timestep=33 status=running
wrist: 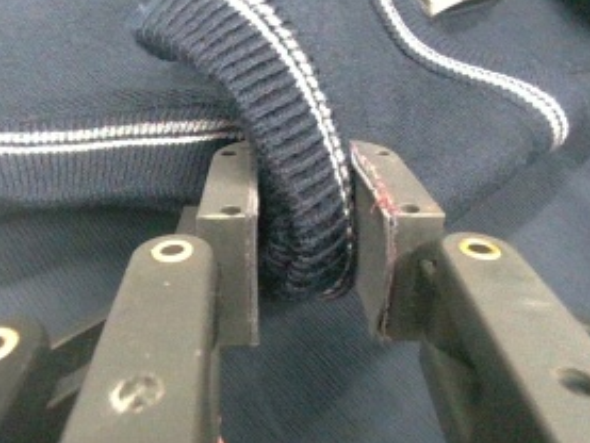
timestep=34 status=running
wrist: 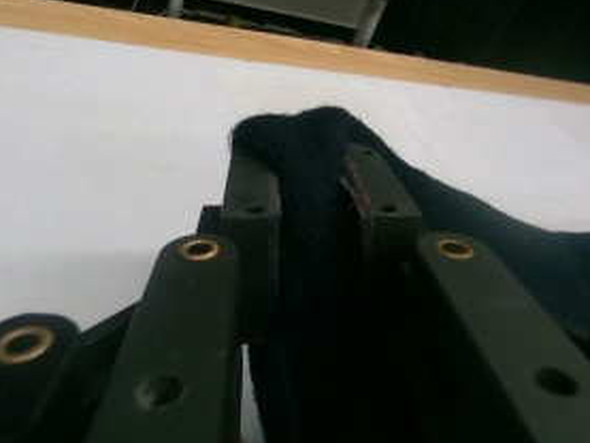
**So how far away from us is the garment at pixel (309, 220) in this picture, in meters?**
0.095m.

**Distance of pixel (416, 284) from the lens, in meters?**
0.076m.

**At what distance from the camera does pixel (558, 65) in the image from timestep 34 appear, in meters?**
1.259m.

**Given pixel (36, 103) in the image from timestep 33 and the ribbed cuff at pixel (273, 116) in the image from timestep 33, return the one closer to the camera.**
The ribbed cuff at pixel (273, 116) in the image from timestep 33.

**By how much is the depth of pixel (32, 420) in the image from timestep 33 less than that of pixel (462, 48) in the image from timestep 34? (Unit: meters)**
2.245m.

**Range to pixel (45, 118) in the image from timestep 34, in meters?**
0.231m.

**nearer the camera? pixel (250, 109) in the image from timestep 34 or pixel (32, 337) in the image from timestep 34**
Pixel (32, 337) in the image from timestep 34.

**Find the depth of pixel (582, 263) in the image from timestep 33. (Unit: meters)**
0.173m.

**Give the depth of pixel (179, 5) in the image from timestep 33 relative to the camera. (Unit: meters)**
0.100m.

